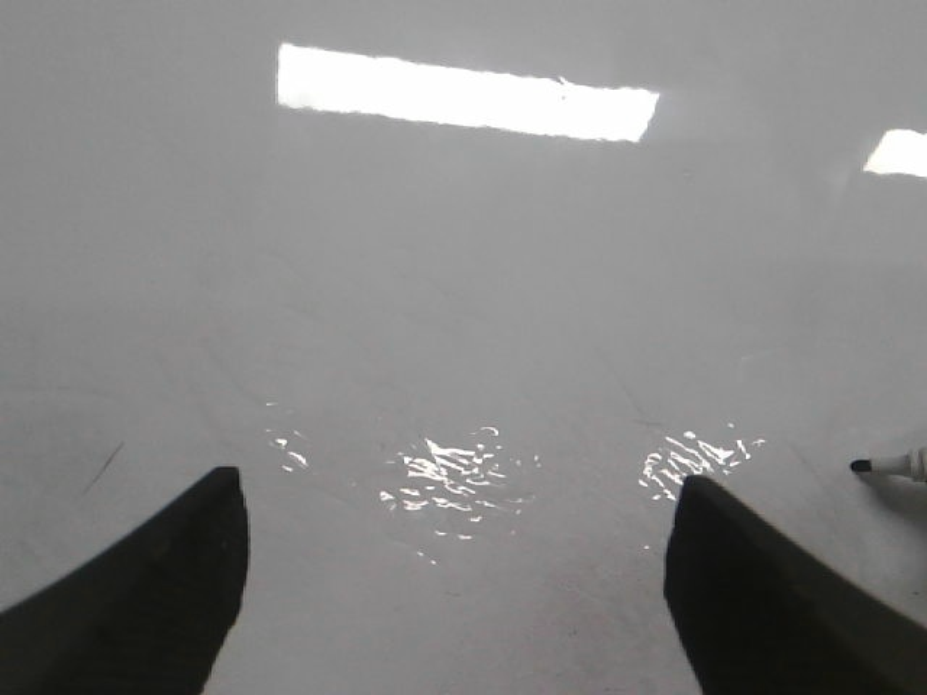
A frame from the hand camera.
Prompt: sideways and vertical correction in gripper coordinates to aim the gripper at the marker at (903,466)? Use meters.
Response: 0.191 right; 0.096 down

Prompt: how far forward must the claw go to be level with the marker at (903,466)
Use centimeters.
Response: 16.7

